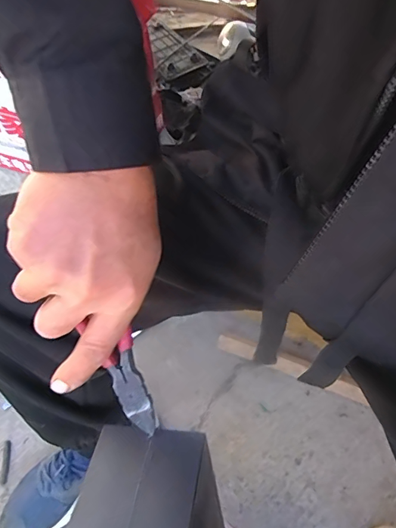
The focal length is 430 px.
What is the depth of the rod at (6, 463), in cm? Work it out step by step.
Edges: (8, 440), (3, 486)
Real size ≈ 8.0 cm
Size in the image = √((8 - 3)² + (486 - 440)²) = 46 px
Distance = focal length × real size / size in the image = 430 × 8.0 / 46 = 74.8 cm
